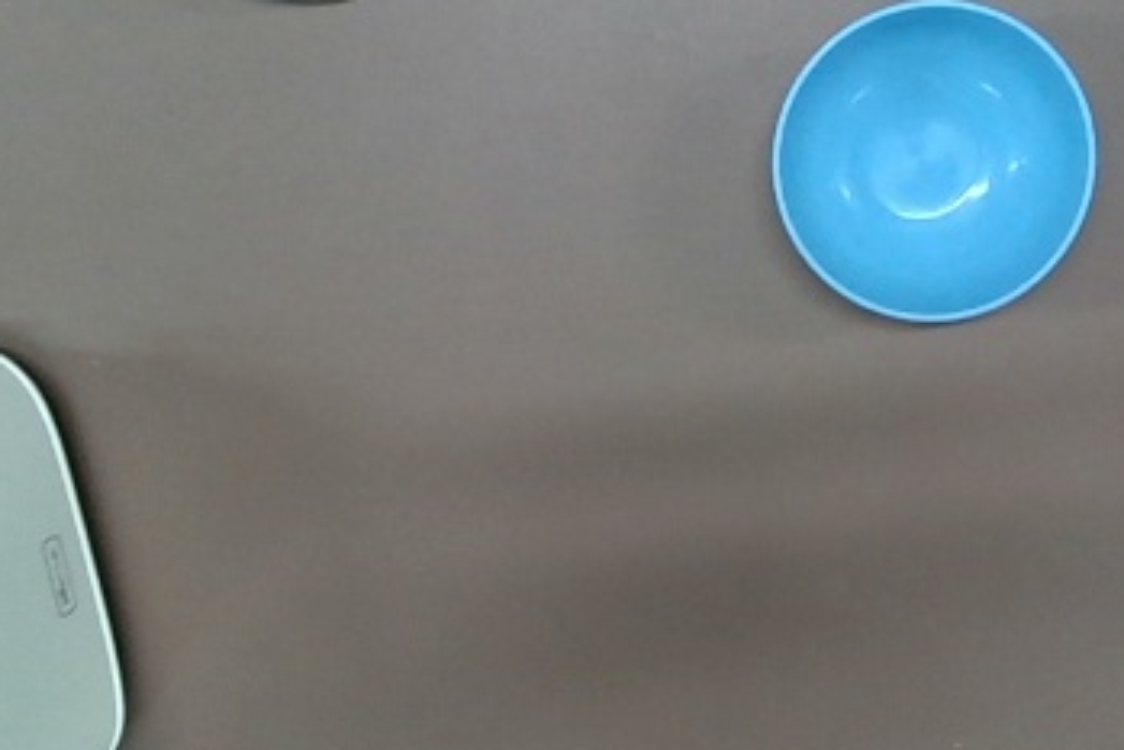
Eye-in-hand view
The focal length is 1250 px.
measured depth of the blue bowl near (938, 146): 56.0cm.
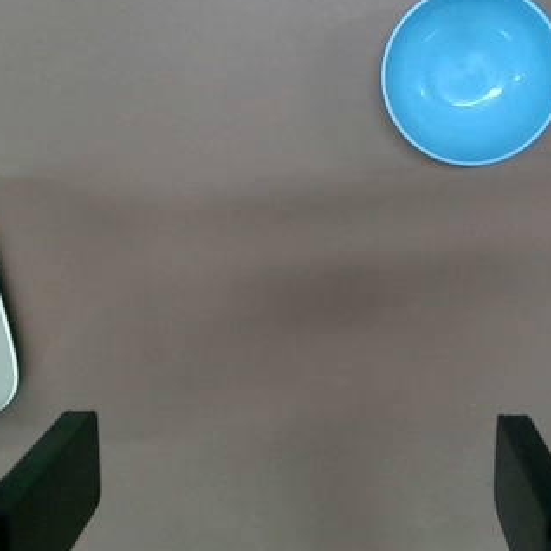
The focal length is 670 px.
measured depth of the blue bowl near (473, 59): 53.1cm.
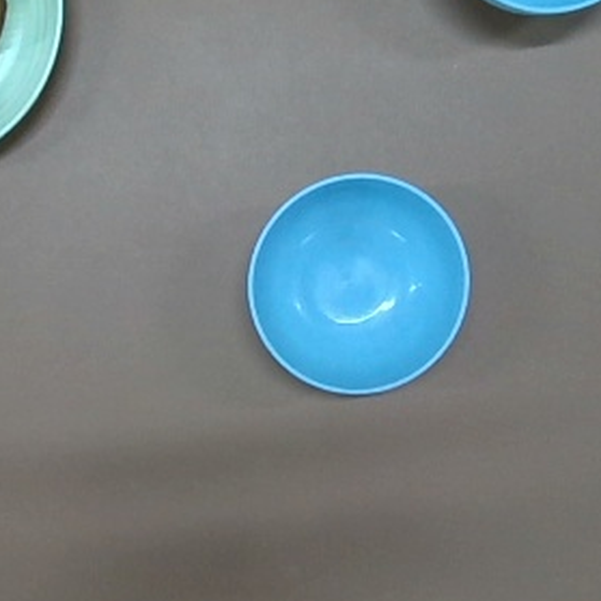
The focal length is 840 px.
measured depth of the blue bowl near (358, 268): 54.7cm.
